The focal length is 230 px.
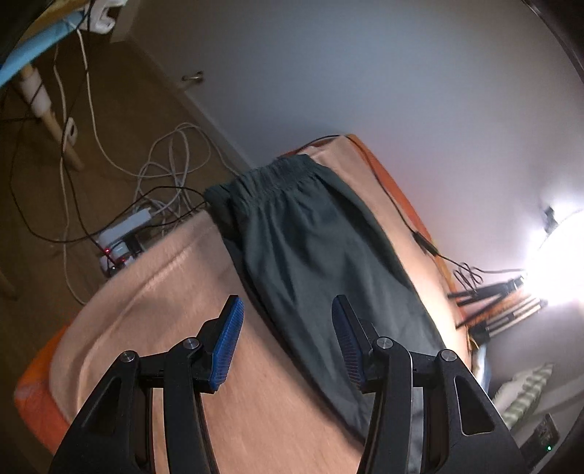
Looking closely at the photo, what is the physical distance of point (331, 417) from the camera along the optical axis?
130mm

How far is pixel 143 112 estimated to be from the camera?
18.33 inches

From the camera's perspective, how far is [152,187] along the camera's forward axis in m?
0.437

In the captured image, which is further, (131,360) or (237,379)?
(237,379)

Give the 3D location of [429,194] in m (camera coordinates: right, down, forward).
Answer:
(0.273, -0.096, 0.379)

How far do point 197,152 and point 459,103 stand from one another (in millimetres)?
623

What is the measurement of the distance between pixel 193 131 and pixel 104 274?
1.515 feet

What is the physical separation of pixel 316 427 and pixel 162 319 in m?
0.128

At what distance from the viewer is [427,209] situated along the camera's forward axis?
398mm

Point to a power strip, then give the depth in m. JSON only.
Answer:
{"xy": [124, 226], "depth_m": 0.317}

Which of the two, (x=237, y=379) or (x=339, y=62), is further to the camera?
(x=339, y=62)

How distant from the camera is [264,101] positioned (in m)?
0.441

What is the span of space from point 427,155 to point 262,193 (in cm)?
34.9

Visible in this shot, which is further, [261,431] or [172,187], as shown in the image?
[172,187]

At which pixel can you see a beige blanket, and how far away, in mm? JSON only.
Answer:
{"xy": [164, 291], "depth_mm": 110}

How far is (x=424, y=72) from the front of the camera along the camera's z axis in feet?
0.811

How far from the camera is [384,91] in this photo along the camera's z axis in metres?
0.310

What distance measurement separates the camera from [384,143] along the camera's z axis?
37.3 cm

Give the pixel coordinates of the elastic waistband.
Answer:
(277, 174)

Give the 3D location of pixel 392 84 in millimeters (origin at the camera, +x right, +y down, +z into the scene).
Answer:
(177, -280, 293)
